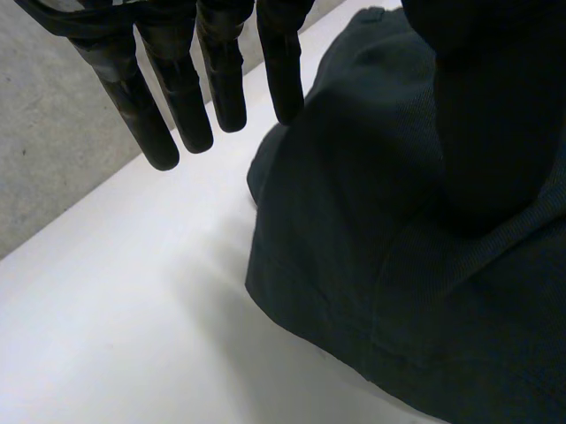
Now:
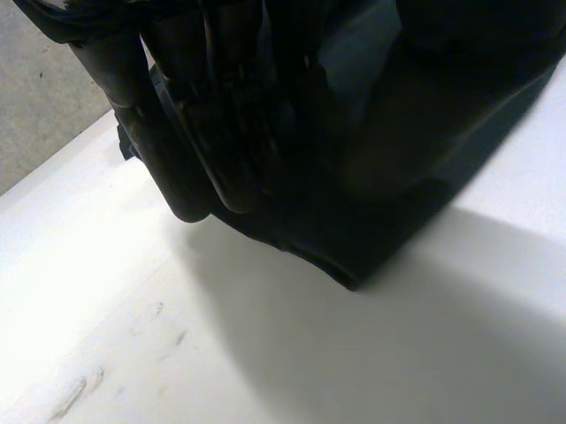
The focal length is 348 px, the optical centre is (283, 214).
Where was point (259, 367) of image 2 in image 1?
out of view
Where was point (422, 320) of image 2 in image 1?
out of view
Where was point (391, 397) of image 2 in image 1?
out of view
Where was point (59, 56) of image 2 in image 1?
[46, 131]
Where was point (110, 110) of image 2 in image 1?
[100, 186]
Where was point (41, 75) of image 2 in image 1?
[24, 152]
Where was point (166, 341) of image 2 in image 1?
out of view
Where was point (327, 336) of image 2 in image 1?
out of view
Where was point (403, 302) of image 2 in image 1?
out of view
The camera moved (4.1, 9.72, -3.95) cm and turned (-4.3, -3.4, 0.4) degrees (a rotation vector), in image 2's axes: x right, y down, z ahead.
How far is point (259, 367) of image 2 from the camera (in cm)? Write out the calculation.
Same point in image 1: out of view, so can't triangulate
Depth by eye ≈ 10.9 cm
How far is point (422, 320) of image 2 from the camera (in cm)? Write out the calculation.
Same point in image 1: out of view, so can't triangulate
Depth by eye ≈ 9.8 cm
